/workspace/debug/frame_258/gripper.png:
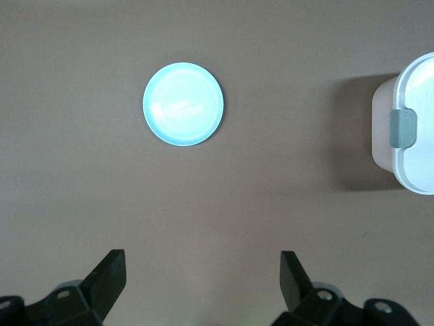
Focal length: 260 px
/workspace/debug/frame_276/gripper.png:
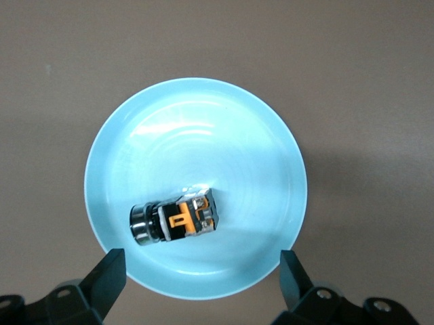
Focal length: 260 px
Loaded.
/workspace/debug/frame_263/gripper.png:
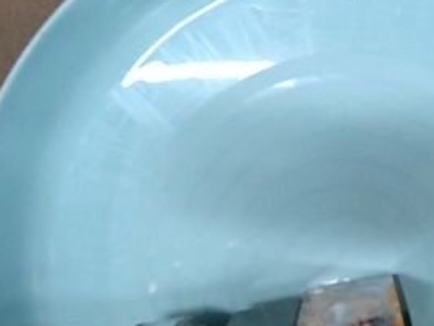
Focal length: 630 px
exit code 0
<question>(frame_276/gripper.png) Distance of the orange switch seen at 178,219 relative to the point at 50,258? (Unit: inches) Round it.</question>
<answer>The 3D distance between the point at 50,258 and the orange switch seen at 178,219 comes to 6 in.</answer>
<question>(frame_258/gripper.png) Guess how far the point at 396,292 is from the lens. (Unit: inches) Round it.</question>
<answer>The distance from the camera to the point at 396,292 comes out to 25 in.</answer>
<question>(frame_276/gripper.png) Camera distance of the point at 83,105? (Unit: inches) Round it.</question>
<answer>The point at 83,105 sits 9 in from the camera.</answer>
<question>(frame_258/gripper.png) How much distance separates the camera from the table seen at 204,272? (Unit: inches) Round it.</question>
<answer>The table seen at 204,272 lies at roughly 26 in from the camera.</answer>
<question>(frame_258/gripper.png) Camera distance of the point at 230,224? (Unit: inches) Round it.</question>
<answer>The point at 230,224 has a depth from the camera of 25 in.</answer>
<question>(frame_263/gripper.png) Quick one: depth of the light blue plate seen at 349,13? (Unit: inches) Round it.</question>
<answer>The scene depth at the light blue plate seen at 349,13 is 6 in.</answer>
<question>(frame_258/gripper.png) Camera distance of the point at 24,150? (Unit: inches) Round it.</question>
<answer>Relative to the camera, the point at 24,150 sits at a depth of 26 in.</answer>
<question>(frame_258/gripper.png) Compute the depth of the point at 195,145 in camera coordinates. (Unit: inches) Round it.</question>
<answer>The point at 195,145 lies at roughly 25 in from the camera.</answer>
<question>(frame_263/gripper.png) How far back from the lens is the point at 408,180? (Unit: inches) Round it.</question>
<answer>The estimated depth of the point at 408,180 from the camera is 6 in.</answer>
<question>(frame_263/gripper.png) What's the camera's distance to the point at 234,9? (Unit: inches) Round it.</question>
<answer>The point at 234,9 has a depth from the camera of 6 in.</answer>
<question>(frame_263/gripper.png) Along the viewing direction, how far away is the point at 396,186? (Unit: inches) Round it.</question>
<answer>Along the camera's viewing axis, the point at 396,186 is 6 in out.</answer>
